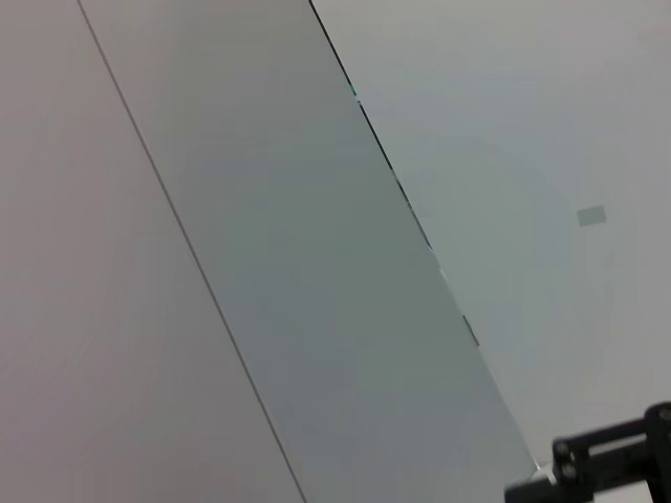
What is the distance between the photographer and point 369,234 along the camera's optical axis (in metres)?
0.739

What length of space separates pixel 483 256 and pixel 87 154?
53.7 cm

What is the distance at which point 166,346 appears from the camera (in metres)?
0.456

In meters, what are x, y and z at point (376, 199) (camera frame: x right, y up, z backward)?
(0.059, 0.067, -0.784)

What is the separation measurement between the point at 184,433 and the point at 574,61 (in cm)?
61.4

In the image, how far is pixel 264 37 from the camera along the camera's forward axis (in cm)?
70.0

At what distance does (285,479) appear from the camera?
0.503 m

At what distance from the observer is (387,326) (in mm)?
696

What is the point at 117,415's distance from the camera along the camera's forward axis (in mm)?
409

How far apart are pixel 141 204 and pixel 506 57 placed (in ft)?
1.687

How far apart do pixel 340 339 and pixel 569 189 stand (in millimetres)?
365

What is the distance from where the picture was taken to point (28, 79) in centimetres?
43.8

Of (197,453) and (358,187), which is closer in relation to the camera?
(197,453)

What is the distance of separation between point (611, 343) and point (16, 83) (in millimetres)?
702

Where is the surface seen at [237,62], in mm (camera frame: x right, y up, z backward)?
(-91, 192, -640)

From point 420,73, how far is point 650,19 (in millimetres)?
265

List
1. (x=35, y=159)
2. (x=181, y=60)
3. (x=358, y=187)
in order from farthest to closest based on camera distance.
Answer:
(x=358, y=187) > (x=181, y=60) > (x=35, y=159)

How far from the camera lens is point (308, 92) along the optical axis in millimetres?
739

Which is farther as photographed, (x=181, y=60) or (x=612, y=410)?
(x=612, y=410)

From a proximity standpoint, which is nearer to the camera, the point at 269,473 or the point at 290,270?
the point at 269,473

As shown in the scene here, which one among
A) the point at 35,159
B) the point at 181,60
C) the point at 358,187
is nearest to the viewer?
the point at 35,159

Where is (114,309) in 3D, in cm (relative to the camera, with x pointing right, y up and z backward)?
(-14.4, -3.7, -43.3)

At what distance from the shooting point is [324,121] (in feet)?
2.450
